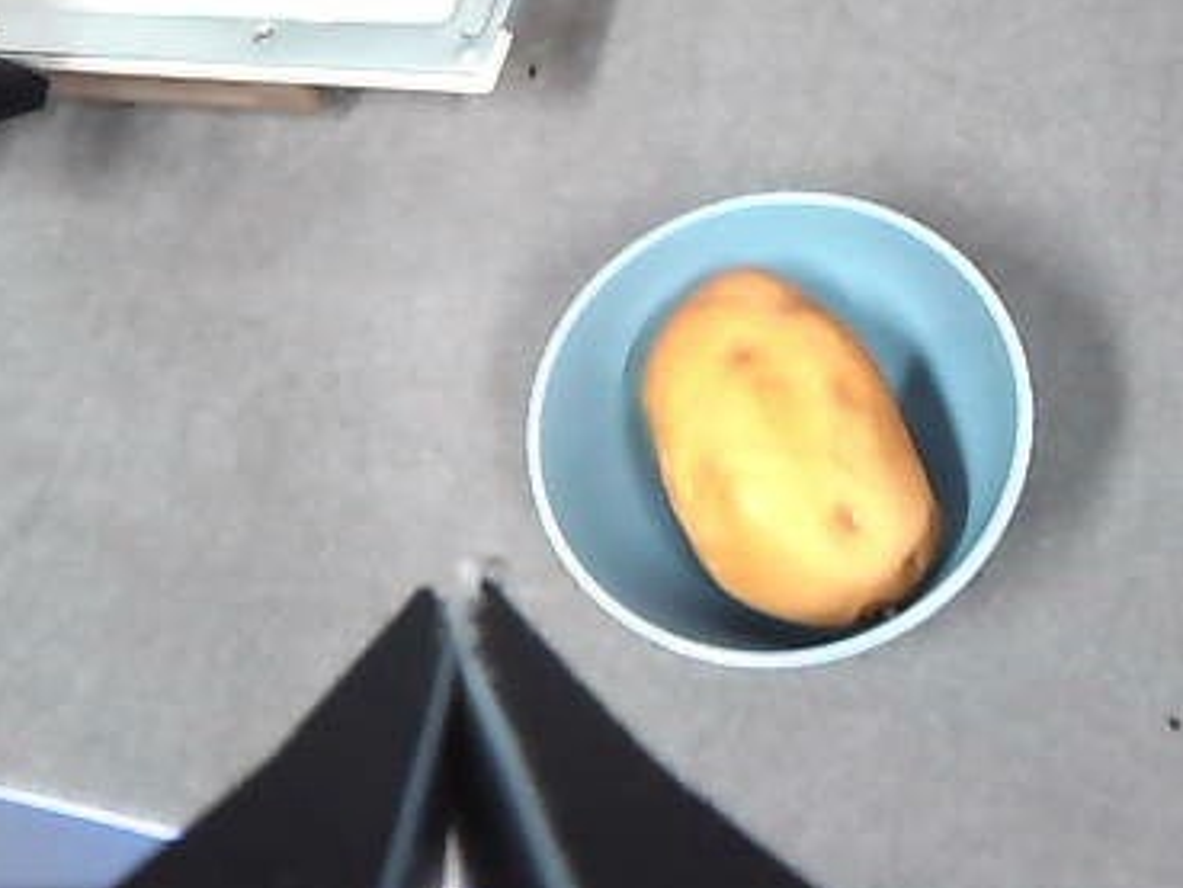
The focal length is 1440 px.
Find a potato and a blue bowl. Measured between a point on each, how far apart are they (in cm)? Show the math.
Potato: pixel (787, 460), depth ≈ 34.2 cm
Blue bowl: pixel (880, 267), depth ≈ 37.5 cm
Offset across the image ≈ 5.7 cm
Depth offset = 37.5 - 34.2 = 3.3 cm
Distance = sqrt(offset across the image^2 + depth offset^2) = sqrt(5.7^2 + 3.3^2) = 6.6 cm
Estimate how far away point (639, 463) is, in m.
0.395
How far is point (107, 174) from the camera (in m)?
0.540
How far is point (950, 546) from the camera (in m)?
0.357
